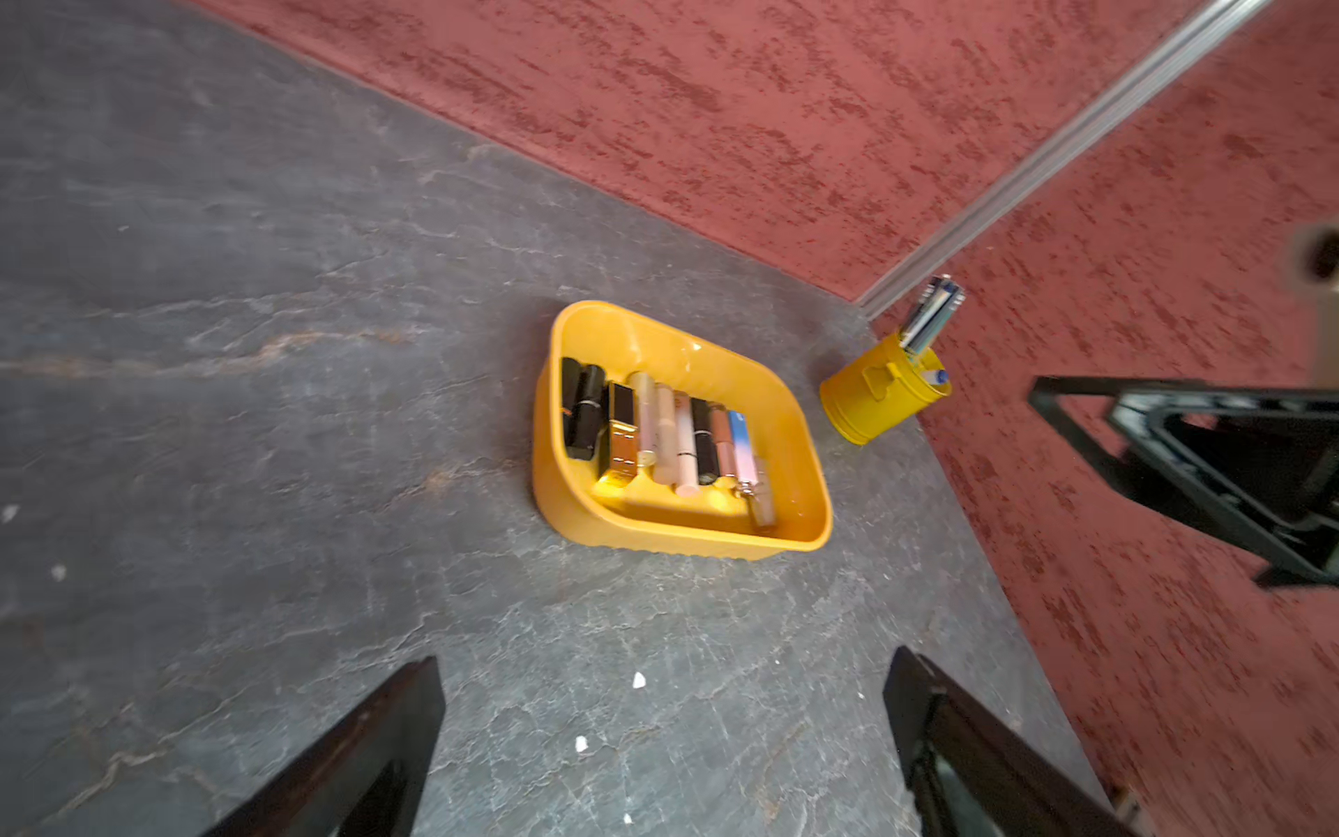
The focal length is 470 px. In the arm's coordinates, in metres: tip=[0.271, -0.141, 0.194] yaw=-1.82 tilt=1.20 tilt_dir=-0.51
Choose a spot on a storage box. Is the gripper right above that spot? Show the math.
Storage box: pixel (685, 361)
Where the gripper would land: (434, 748)
Gap right in the picture ≈ 0.118 m
Gap up in the picture ≈ 0.260 m
Picture right, in the arm's axes = (cos(yaw), sin(yaw)) = (cos(-1.82), sin(-1.82)) = (-0.247, -0.969)
Picture up, in the arm's axes = (-sin(yaw), cos(yaw)) = (0.969, -0.247)
Move = gap right × picture right + gap up × picture up = 0.118 × (-0.247, -0.969) + 0.260 × (0.969, -0.247) = (0.223, -0.179) m
Target = tip + move = (0.271, -0.141) + (0.223, -0.179) = (0.494, -0.320) m
Distance to move = √(0.223² + (-0.179)²) = 0.286 m
Lined up (within 0.02 m)? 0.286 ≥ 0.02, so no
